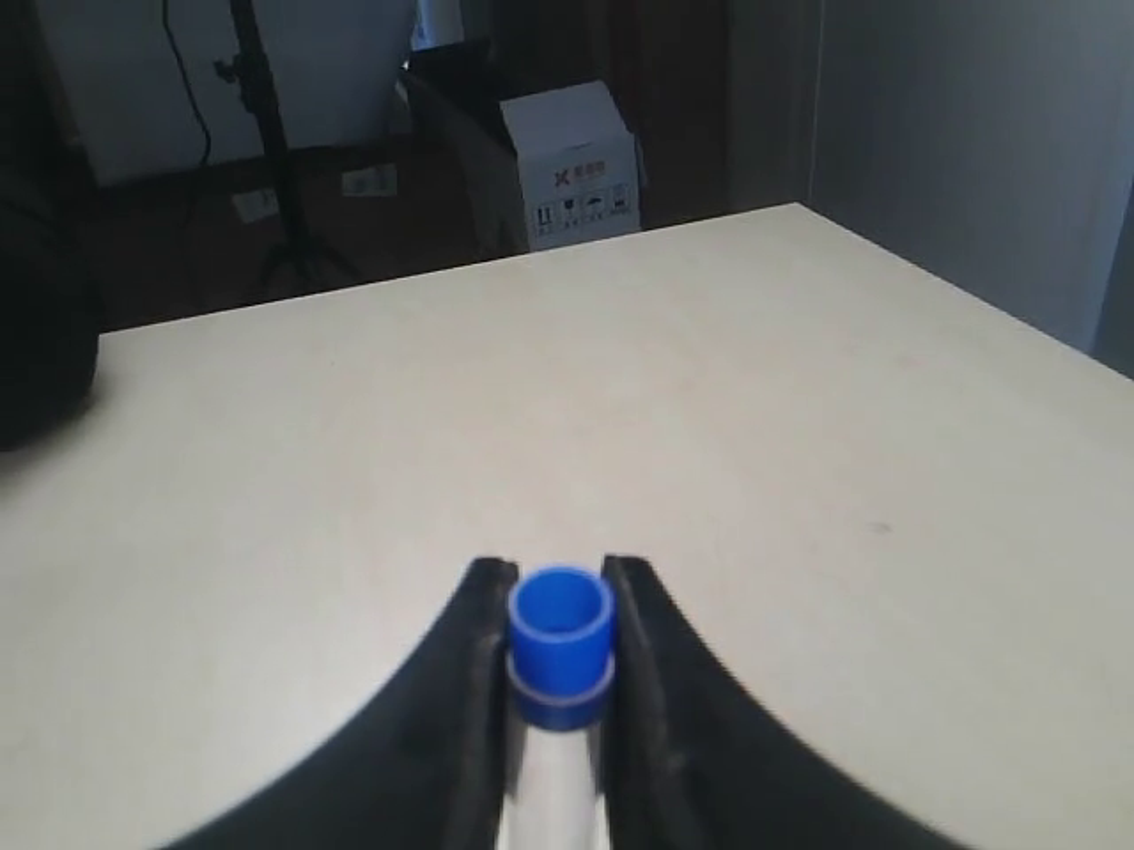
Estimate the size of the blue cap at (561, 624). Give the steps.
Physical size ≈ 1.7 cm
Edge pixels: (561, 567), (561, 725)
Apparent size = 725 − 567 = 158 px
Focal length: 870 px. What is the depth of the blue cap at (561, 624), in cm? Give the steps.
Distance = focal length × physical size / apparent size = 870 × 1.7 / 158 = 9.4 cm
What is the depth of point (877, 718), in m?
0.306
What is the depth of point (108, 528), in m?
0.438
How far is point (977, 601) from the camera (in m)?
0.351
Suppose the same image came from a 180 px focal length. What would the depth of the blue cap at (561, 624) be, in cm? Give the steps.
Distance = focal length × physical size / apparent size = 180 × 1.7 / 158 = 1.9 cm
